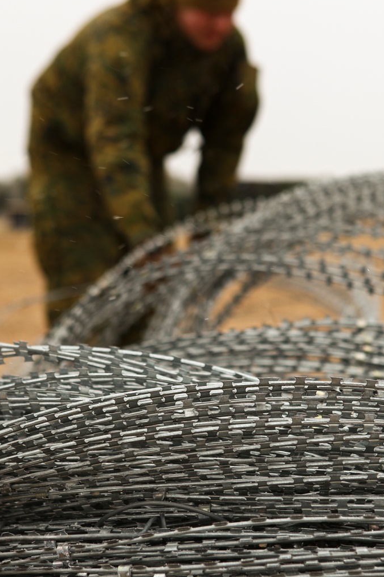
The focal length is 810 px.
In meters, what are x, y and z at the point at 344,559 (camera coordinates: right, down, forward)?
(0.20, 0.35, 1.03)

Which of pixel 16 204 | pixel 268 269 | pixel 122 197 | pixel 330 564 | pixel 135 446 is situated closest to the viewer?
pixel 330 564

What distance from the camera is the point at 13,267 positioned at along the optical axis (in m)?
15.4

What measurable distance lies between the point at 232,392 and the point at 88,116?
250 centimetres

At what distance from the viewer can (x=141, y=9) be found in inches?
138

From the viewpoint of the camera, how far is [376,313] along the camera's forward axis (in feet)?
11.4

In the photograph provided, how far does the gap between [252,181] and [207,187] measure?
4.35 metres

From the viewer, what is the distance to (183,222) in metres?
2.77

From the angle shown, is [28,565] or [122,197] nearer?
[28,565]

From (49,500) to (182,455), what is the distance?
23 centimetres

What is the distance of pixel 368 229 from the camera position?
7.22 ft

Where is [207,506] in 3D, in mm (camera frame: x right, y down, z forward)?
(23, 323, 1197)

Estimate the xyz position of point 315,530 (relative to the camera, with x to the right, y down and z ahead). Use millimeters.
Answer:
(177, 346, 1149)

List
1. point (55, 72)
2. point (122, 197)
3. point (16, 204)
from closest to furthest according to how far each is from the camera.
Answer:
1. point (122, 197)
2. point (55, 72)
3. point (16, 204)

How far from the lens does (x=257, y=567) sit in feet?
3.42

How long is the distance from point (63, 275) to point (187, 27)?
4.33ft

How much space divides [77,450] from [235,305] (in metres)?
1.78

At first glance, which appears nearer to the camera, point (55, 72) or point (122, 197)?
point (122, 197)

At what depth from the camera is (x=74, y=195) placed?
3.93 meters

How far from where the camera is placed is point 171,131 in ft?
12.9

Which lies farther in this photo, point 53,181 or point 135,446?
point 53,181

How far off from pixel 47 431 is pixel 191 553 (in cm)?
28

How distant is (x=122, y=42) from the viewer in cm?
339
